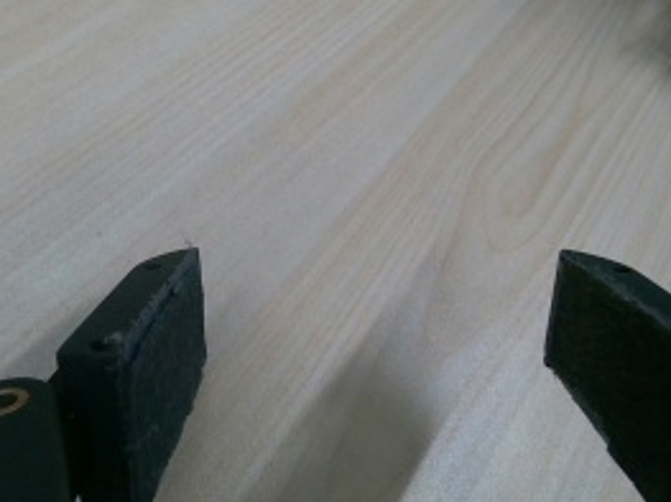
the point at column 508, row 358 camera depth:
0.135 metres.
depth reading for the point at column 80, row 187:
0.120 metres.
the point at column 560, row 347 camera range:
0.097 metres.
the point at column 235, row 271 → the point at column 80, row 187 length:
0.038 metres.
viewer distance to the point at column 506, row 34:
0.195 metres.
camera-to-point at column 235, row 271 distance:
0.122 metres.
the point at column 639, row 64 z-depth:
0.214 metres.
